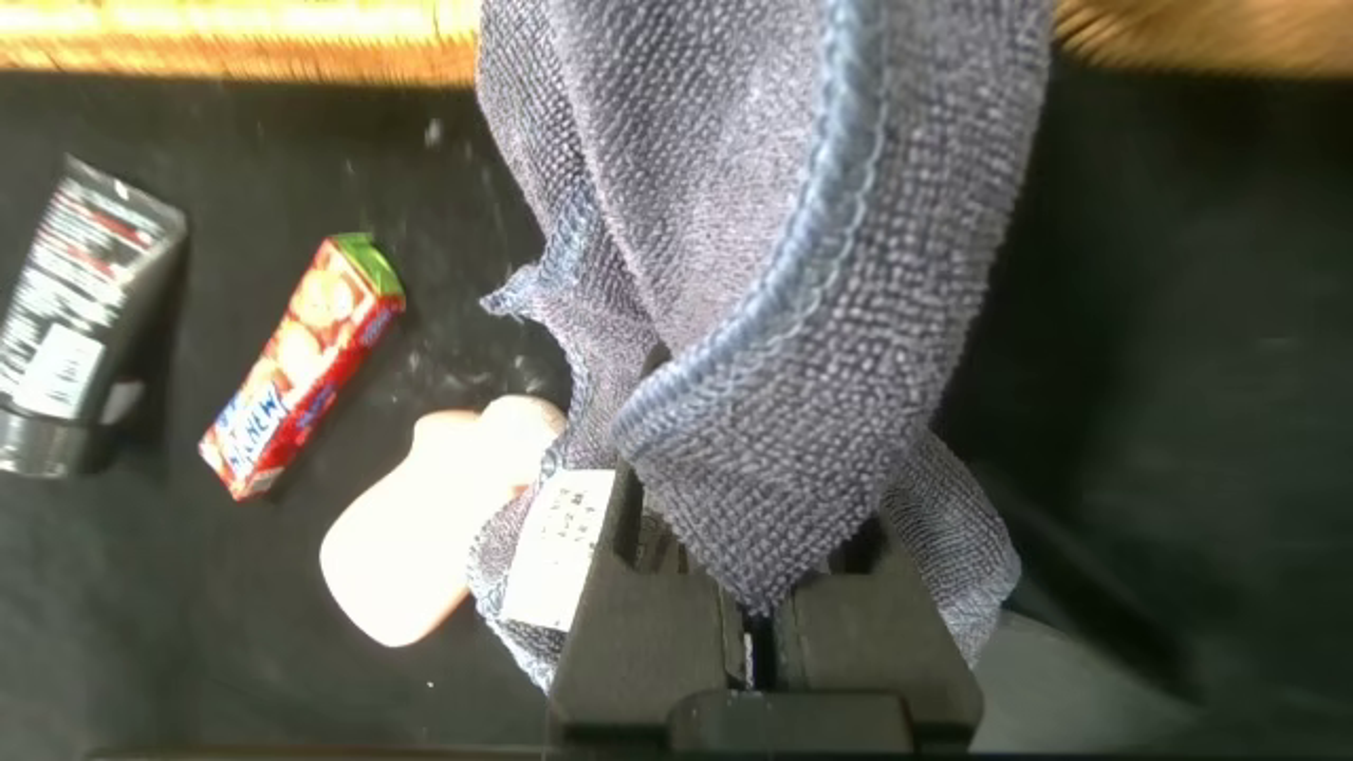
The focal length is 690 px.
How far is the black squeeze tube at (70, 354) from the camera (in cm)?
29.2
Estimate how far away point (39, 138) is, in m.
0.307
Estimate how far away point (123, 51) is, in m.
0.240
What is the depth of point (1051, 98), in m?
0.163
